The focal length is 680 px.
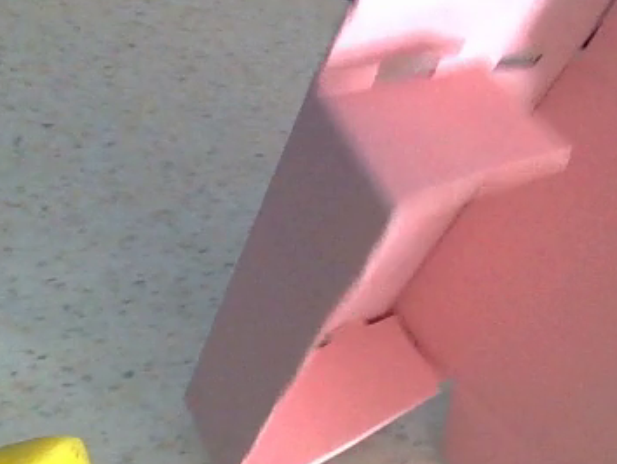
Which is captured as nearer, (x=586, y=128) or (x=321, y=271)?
(x=321, y=271)

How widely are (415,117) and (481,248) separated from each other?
128 millimetres

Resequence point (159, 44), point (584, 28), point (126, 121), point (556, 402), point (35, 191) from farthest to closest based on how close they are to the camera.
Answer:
point (159, 44) → point (126, 121) → point (35, 191) → point (556, 402) → point (584, 28)

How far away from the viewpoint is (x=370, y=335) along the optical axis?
28.7 cm

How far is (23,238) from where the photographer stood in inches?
11.54

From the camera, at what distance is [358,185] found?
0.13m

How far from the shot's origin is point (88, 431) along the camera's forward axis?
0.25m

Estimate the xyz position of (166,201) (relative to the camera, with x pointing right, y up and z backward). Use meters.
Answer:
(-0.068, 0.015, -0.338)

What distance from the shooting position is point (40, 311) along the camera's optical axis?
0.28 meters

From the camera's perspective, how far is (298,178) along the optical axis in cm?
14.8

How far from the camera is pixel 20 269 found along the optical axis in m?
0.28

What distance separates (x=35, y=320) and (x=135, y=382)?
45 millimetres

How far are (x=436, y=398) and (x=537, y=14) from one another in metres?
0.21

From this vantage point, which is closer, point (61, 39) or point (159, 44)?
point (61, 39)

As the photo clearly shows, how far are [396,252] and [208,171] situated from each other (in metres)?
0.14

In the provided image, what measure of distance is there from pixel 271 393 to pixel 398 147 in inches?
3.31

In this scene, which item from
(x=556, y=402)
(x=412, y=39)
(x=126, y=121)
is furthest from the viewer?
(x=126, y=121)

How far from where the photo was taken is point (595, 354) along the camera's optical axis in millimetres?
233

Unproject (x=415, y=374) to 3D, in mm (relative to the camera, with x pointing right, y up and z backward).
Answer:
(46, -60, -285)

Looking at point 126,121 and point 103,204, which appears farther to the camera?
point 126,121

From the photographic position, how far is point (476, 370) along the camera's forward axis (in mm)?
275

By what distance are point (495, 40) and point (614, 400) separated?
145 mm

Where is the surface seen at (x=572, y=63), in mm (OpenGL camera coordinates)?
(81, 52, -200)
